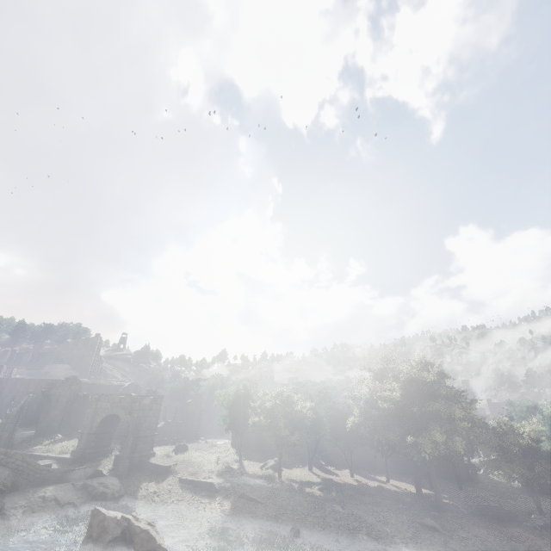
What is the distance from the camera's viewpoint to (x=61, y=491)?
64.7 ft

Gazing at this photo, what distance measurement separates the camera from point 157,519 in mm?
19578

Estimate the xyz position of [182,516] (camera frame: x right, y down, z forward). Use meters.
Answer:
(-6.63, 17.31, 19.75)

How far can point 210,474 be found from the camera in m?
26.2

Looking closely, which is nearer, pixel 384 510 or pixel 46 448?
pixel 384 510

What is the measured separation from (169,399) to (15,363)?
4710 centimetres

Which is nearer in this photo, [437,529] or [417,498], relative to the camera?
[437,529]

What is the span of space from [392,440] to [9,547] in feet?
99.6

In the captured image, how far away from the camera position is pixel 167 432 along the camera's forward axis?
43.9 metres

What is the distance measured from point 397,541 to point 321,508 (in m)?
5.63

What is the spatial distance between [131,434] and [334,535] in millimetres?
18992

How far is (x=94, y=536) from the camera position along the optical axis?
15078 mm

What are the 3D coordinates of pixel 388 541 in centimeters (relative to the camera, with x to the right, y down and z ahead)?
(751, 1762, 1828)

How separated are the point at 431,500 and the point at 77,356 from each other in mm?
89924

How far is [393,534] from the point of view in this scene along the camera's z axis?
19.1m

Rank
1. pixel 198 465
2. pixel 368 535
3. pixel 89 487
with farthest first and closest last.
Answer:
pixel 198 465 → pixel 89 487 → pixel 368 535

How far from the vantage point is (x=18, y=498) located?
17984 mm

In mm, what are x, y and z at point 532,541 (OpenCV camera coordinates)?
(17825, 18423, 19109)

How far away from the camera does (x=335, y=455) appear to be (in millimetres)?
37375

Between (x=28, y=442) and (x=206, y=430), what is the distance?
101 feet

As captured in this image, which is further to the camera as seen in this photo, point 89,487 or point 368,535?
point 89,487

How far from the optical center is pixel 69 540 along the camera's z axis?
16.1 metres

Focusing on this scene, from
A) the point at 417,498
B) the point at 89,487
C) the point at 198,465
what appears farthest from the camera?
the point at 198,465
